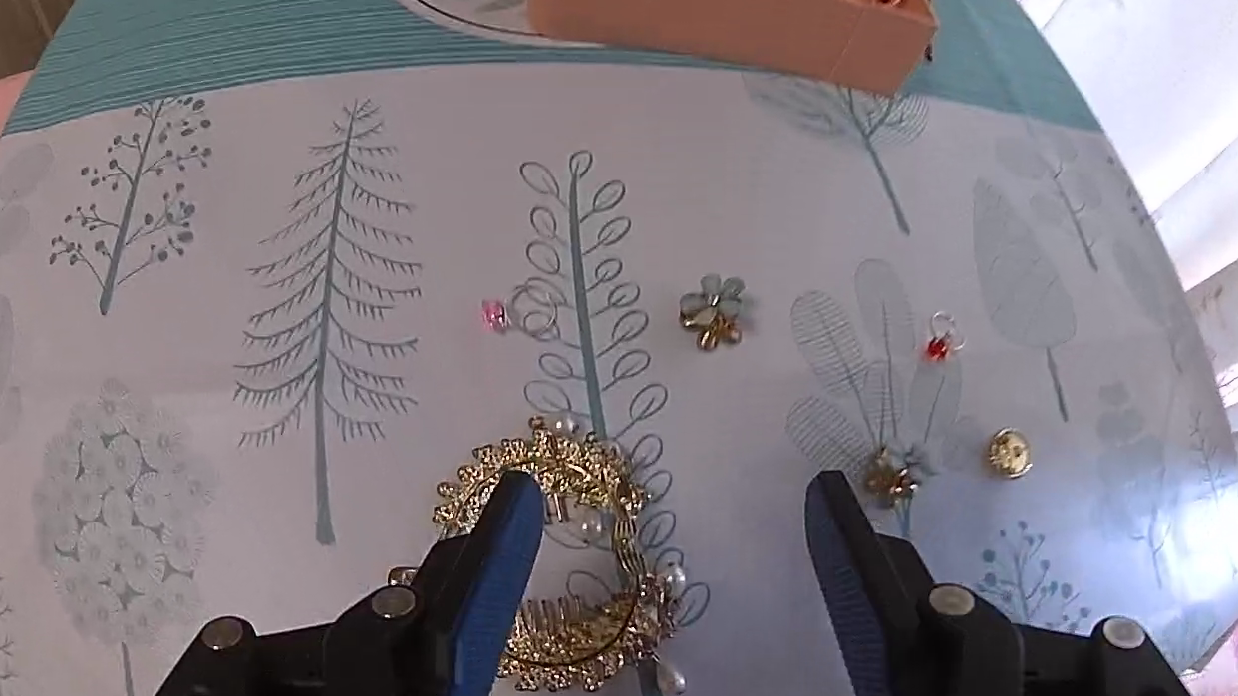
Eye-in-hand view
Q: If the gold button near (1010, 452) and the flower charm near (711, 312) were packed in a box in reverse order from how the photo shows them, which side would the flower charm be on, right or left?
A: Right
Q: Is it untrue that the gold button near (1010, 452) is not right of the flower charm?
A: Yes
